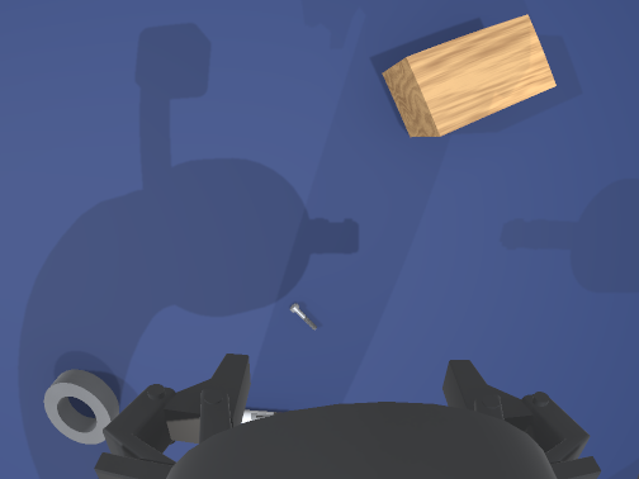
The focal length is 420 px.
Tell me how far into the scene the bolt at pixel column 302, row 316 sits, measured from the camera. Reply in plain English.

Somewhere near 256 mm.

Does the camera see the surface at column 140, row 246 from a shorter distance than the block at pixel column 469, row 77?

No

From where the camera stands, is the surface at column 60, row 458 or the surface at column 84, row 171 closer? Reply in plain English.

The surface at column 84, row 171, by the look of it.

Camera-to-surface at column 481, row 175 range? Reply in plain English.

I'd say 250 mm.

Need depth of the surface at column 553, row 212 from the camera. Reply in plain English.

Approximately 260 mm.

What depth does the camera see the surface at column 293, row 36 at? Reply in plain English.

The camera is 222 mm from the surface at column 293, row 36.

